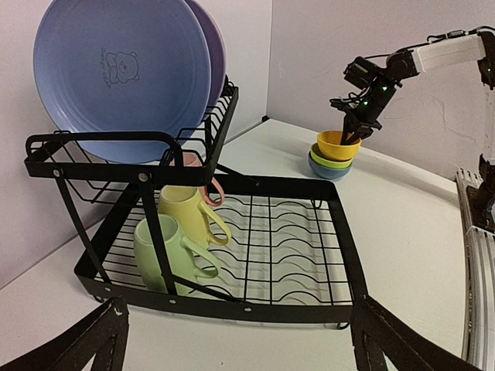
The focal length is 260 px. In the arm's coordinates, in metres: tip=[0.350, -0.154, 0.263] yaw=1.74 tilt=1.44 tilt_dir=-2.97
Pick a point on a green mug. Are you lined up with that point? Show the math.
Green mug: pixel (181, 249)
Going straight down, the gripper lands: below the image
Offset right in the image ≈ -0.073 m
Offset up in the image ≈ 0.169 m
Image right, in the arm's axes = (cos(yaw), sin(yaw)) = (cos(1.74), sin(1.74)) = (-0.168, 0.986)
Image up, in the arm's axes = (-sin(yaw), cos(yaw)) = (-0.986, -0.168)
Move = offset right * image right + offset up * image up = -0.073 * (-0.168, 0.986) + 0.169 * (-0.986, -0.168) = (-0.154, -0.100) m
Goal = tip + move = (0.350, -0.154) + (-0.154, -0.100) = (0.196, -0.254) m
Distance to move = sqrt((-0.154)^2 + (-0.100)^2) = 0.184 m
Lined up (within 0.02 m)? 0.184 >= 0.02, so no
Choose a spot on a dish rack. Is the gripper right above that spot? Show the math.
Dish rack: pixel (292, 270)
Going straight down, the gripper lands: below the image
Offset right in the image ≈ 0.084 m
Offset up in the image ≈ 0.213 m
Image right, in the arm's axes = (cos(yaw), sin(yaw)) = (cos(1.74), sin(1.74)) = (-0.168, 0.986)
Image up, in the arm's axes = (-sin(yaw), cos(yaw)) = (-0.986, -0.168)
Move = offset right * image right + offset up * image up = 0.084 * (-0.168, 0.986) + 0.213 * (-0.986, -0.168) = (-0.224, 0.047) m
Goal = tip + move = (0.350, -0.154) + (-0.224, 0.047) = (0.126, -0.107) m
Distance to move = sqrt((-0.224)^2 + 0.047^2) = 0.229 m
Lined up (within 0.02 m)? 0.229 >= 0.02, so no
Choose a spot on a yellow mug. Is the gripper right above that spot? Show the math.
Yellow mug: pixel (181, 202)
Going straight down, the gripper lands: below the image
Offset right in the image ≈ -0.081 m
Offset up in the image ≈ 0.236 m
Image right, in the arm's axes = (cos(yaw), sin(yaw)) = (cos(1.74), sin(1.74)) = (-0.168, 0.986)
Image up, in the arm's axes = (-sin(yaw), cos(yaw)) = (-0.986, -0.168)
Move = offset right * image right + offset up * image up = -0.081 * (-0.168, 0.986) + 0.236 * (-0.986, -0.168) = (-0.219, -0.120) m
Goal = tip + move = (0.350, -0.154) + (-0.219, -0.120) = (0.131, -0.274) m
Distance to move = sqrt((-0.219)^2 + (-0.120)^2) = 0.250 m
Lined up (within 0.02 m)? 0.250 >= 0.02, so no
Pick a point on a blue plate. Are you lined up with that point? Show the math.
Blue plate: pixel (122, 65)
Going straight down, the gripper lands: below the image
Offset right in the image ≈ -0.117 m
Offset up in the image ≈ 0.204 m
Image right, in the arm's axes = (cos(yaw), sin(yaw)) = (cos(1.74), sin(1.74)) = (-0.168, 0.986)
Image up, in the arm's axes = (-sin(yaw), cos(yaw)) = (-0.986, -0.168)
Move = offset right * image right + offset up * image up = -0.117 * (-0.168, 0.986) + 0.204 * (-0.986, -0.168) = (-0.181, -0.150) m
Goal = tip + move = (0.350, -0.154) + (-0.181, -0.150) = (0.169, -0.304) m
Distance to move = sqrt((-0.181)^2 + (-0.150)^2) = 0.235 m
Lined up (within 0.02 m)? 0.235 >= 0.02, so no
